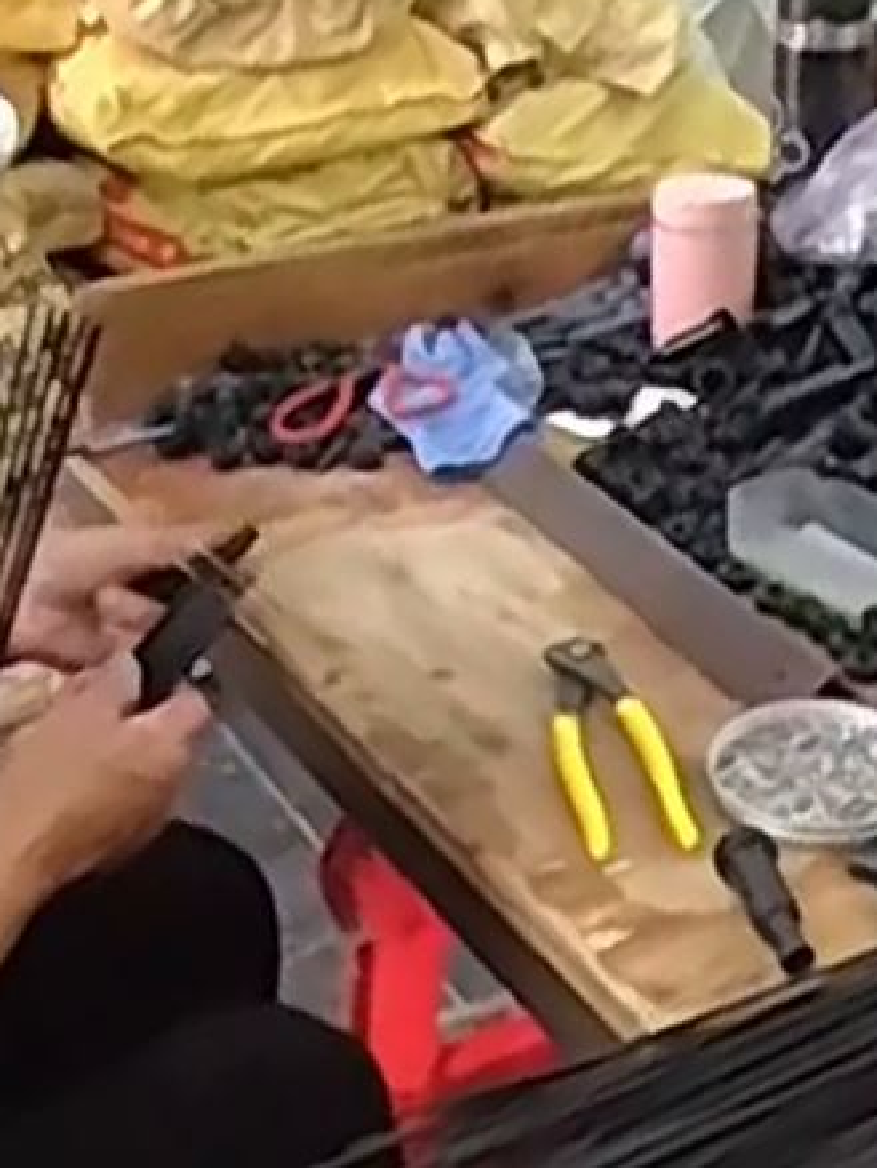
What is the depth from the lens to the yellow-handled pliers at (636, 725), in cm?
90.7
